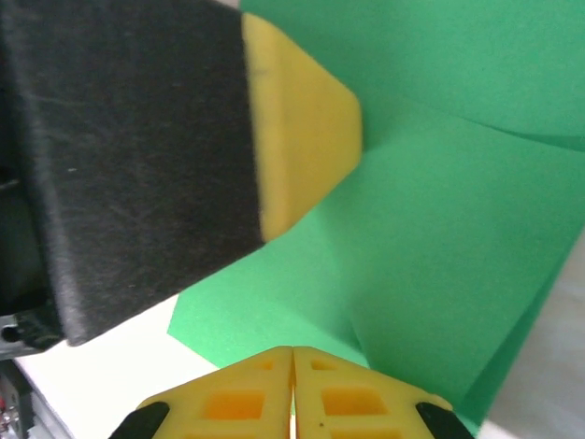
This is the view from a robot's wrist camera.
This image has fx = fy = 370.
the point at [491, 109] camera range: 7.5 cm.
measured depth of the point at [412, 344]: 9.4 cm.
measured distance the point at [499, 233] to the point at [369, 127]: 3.8 cm.
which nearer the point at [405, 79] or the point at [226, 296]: The point at [405, 79].
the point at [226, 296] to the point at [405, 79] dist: 9.3 cm.
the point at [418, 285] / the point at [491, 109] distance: 4.3 cm.
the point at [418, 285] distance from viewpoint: 9.1 cm.
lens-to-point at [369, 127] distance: 9.0 cm.
